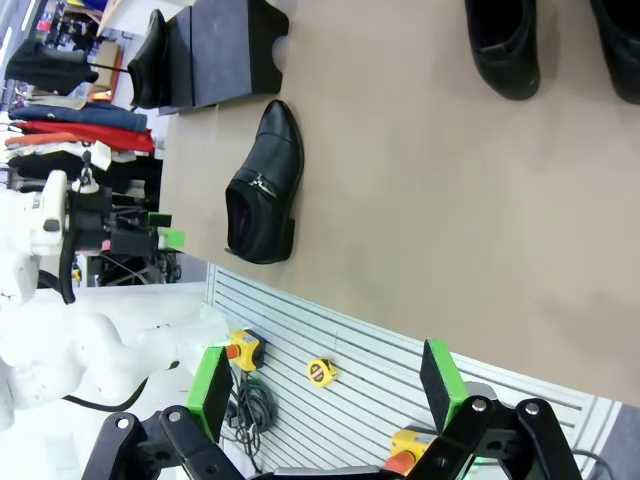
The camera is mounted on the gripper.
With the gripper opened to 0.08 m, will the black shoe at x=261, y=192 fit between the fingers? (Y/N)
N
Which is the far one, the black shoe at x=261, y=192 or the yellow tape measure?
the yellow tape measure
Distance between the black shoe at x=261, y=192 and the yellow tape measure at x=321, y=370 please
~0.386 m
